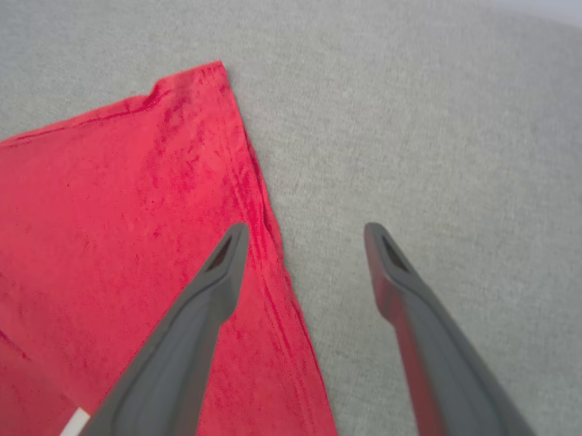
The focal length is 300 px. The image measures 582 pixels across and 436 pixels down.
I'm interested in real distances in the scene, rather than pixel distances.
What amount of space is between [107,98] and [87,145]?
4.6 cm

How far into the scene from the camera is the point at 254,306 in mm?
191

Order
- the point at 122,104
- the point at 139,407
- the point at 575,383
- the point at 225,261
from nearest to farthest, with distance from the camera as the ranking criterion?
the point at 139,407
the point at 225,261
the point at 575,383
the point at 122,104

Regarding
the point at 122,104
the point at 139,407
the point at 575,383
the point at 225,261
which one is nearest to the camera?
the point at 139,407

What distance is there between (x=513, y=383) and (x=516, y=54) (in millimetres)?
263

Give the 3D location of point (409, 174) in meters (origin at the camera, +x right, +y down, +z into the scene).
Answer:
(0.086, -0.032, 0.211)

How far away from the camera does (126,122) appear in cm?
23.5

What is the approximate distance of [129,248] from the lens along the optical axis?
0.206m

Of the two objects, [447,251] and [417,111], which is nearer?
[447,251]

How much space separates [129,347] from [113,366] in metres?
0.014

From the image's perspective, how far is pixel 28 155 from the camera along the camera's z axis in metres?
0.235

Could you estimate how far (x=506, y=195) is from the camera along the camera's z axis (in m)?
0.204

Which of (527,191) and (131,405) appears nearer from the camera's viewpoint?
(131,405)

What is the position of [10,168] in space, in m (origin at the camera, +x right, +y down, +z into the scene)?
(-0.223, -0.039, 0.234)

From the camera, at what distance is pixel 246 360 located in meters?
0.183

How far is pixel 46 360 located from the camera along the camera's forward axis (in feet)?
0.626

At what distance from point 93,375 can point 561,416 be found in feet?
0.962

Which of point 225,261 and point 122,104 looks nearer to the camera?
point 225,261

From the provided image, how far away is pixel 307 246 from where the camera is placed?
0.201 meters

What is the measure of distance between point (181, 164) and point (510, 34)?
0.309m

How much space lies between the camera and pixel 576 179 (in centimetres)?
20.5

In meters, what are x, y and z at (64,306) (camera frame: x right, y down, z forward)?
(-0.152, 0.059, 0.200)

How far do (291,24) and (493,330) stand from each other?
0.955 ft
